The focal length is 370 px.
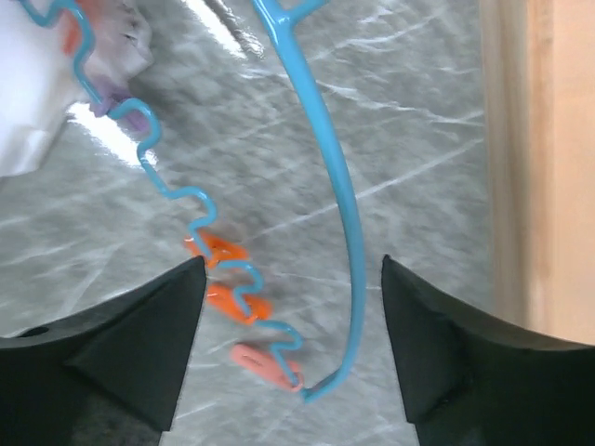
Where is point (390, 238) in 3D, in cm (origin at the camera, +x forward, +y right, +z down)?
(29.8, 7.0, 1.4)

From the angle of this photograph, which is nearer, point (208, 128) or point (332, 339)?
point (208, 128)

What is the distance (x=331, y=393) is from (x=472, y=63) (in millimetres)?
300

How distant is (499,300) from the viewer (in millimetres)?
316

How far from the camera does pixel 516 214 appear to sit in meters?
0.27

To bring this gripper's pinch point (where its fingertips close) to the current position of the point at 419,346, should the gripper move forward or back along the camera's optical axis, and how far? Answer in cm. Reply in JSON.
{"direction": "back", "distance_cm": 5.0}

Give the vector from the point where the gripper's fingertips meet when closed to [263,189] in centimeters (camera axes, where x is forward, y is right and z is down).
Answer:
(12.7, -2.6, -4.2)

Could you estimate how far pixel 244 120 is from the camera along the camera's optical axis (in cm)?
26.1

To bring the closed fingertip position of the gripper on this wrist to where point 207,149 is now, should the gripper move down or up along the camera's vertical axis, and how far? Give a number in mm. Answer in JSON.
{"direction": "up", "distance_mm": 70}

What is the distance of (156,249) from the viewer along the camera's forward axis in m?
0.28

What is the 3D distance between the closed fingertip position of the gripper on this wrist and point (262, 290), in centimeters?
15.7

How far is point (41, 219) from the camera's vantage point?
10.39 inches

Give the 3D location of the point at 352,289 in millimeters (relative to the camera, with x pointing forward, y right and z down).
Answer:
(301, 40, 56)

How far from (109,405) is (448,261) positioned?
0.28 meters

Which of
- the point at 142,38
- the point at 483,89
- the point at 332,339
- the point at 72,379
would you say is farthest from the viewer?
the point at 332,339

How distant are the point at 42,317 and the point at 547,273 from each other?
385 mm

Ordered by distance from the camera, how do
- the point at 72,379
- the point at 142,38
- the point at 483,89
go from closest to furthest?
the point at 72,379
the point at 142,38
the point at 483,89

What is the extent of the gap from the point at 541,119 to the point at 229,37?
0.21 m

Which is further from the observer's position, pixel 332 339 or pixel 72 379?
pixel 332 339

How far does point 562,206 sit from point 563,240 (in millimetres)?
31

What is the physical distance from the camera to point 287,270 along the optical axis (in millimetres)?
296

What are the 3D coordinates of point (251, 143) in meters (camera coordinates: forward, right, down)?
(0.265, -0.039, -0.056)

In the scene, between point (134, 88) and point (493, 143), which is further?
point (493, 143)

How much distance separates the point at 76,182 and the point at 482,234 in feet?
1.04

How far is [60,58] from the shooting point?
9.33 inches

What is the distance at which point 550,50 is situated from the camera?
0.22 m

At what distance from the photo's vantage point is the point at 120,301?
0.322 feet
